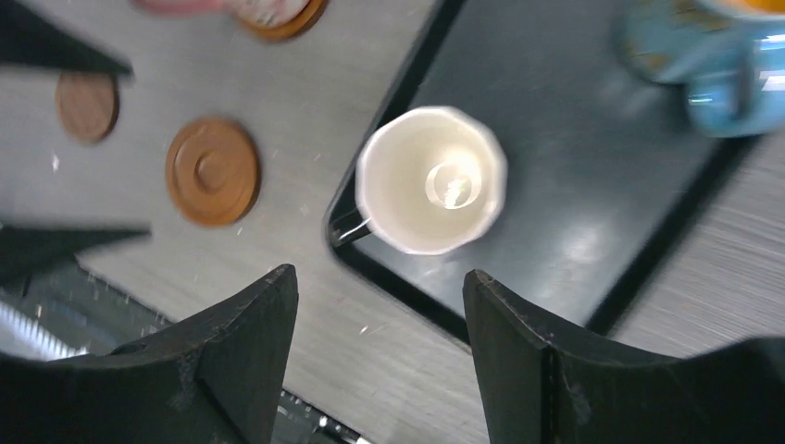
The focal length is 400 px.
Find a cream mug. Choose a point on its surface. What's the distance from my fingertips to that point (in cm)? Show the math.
Where the fingertips would meet: at (379, 275), depth ≈ 14.9 cm
Cream mug: at (402, 164), depth ≈ 25.0 cm
Forward = object depth - fingertip depth = 25.0 - 14.9 = 10.1 cm
Right of the fingertips ≈ 1.2 cm
Down from the fingertips ≈ -5.7 cm
Total distance = sqrt(forward^2 + right^2 + down^2) = sqrt(10.1^2 + 1.2^2 + (-5.7)^2) = 11.7 cm
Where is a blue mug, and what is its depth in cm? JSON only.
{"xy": [702, 43], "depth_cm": 20.9}
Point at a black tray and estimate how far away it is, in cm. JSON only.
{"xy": [616, 171], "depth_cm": 29.9}
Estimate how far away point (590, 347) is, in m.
0.075
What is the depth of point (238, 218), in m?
0.394
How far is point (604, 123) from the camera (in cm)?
29.9
